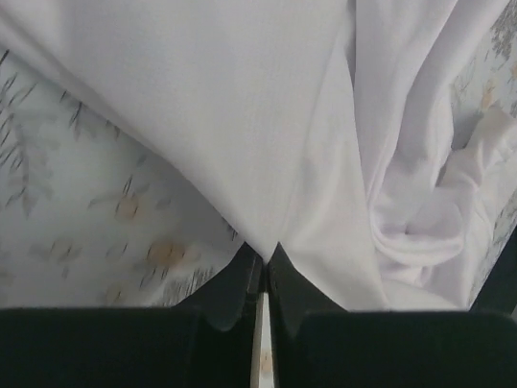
<question>Is the target, the white cloth seen at (226, 65), left or right of where the fingers are?</question>
<answer>Left.</answer>
<question>Determine if the end effector, advanced 10 cm along its pointing direction, would still be short of the white cloth seen at (226, 65). (Y/N)</question>
<answer>N.</answer>
